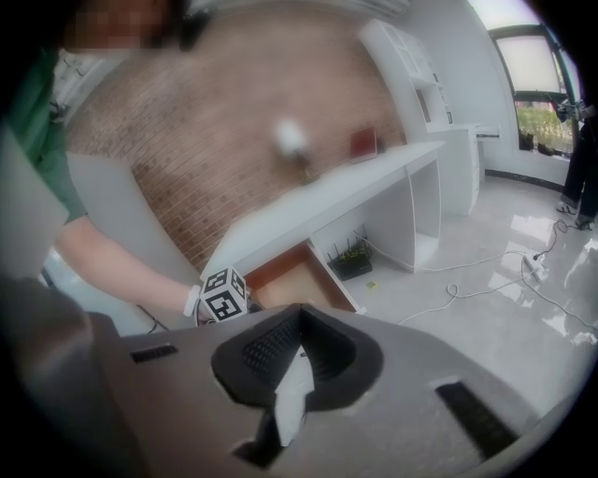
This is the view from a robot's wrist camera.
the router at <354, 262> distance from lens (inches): 40.9
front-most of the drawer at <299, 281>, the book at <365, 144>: drawer
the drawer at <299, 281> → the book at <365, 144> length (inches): 30.7
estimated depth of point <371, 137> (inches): 25.2
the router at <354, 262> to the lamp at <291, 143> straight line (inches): 36.1
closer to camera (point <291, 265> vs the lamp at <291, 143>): point <291, 265>
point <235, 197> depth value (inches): 32.3
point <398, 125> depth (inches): 39.5
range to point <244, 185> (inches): 32.1
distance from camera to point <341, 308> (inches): 16.5
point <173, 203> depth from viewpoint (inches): 27.4
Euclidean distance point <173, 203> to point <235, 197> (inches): 16.2
